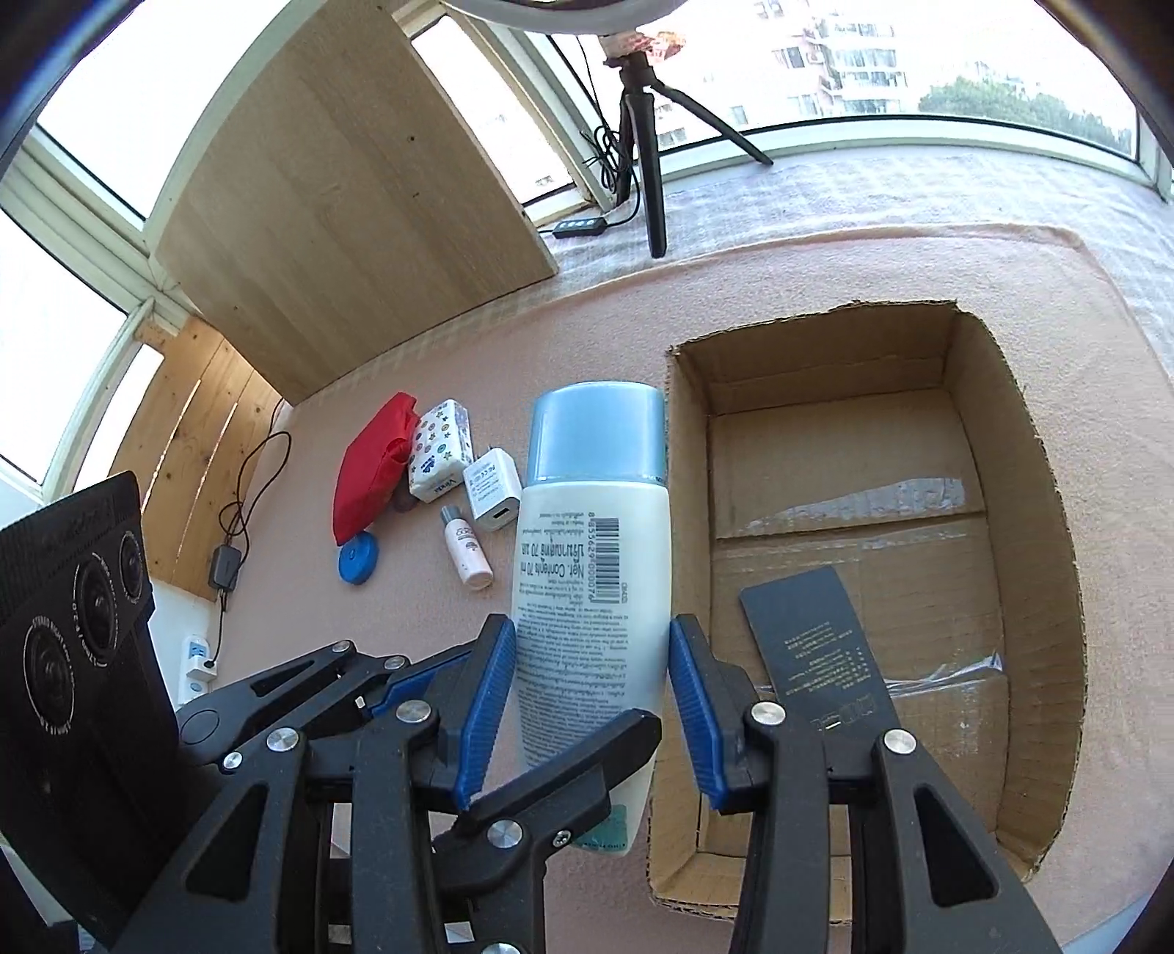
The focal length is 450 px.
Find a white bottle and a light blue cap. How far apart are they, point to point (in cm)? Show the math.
White bottle: at (593, 558), depth ≈ 11.3 cm
Light blue cap: at (593, 428), depth ≈ 12.0 cm
Difference in the image plane ≈ 3.4 cm
Depth difference = 12.0 - 11.3 = 0.7 cm
Straight-line distance = √(difference in the image plane² + depth difference²) = √(3.4² + 0.7²) = 3.5 cm
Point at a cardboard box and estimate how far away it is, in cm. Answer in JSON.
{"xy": [870, 442], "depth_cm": 20.9}
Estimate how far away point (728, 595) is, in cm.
21.8
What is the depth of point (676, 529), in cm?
19.0
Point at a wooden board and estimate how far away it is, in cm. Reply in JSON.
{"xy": [340, 216], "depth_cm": 36.4}
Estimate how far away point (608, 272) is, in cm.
37.8
